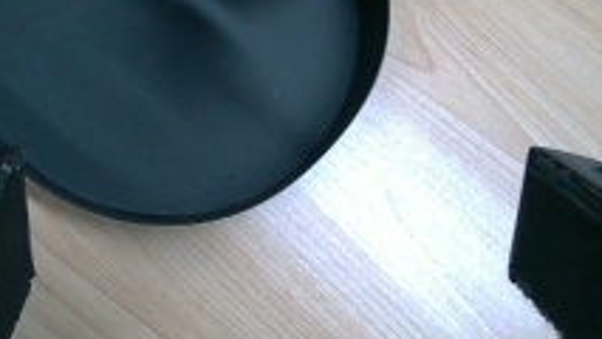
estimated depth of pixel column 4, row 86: 21.7 cm
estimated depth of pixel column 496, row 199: 25.6 cm
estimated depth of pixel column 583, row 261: 8.5 cm
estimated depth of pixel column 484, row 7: 26.0 cm
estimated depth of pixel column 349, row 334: 24.0 cm
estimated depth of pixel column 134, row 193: 22.5 cm
